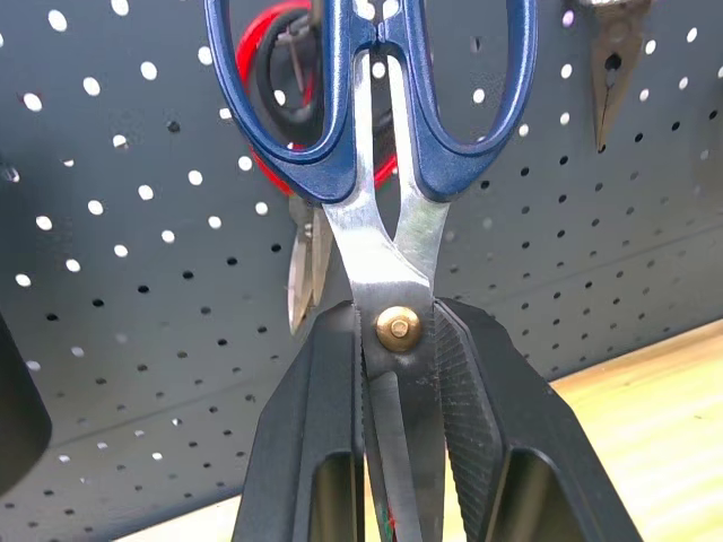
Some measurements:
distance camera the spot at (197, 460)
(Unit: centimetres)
31.2
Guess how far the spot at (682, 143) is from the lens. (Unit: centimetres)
25.8
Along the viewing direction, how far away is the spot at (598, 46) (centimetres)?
21.6
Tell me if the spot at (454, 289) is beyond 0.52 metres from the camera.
no
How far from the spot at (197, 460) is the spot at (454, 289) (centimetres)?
21.5
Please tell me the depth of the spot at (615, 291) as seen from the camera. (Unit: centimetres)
31.2
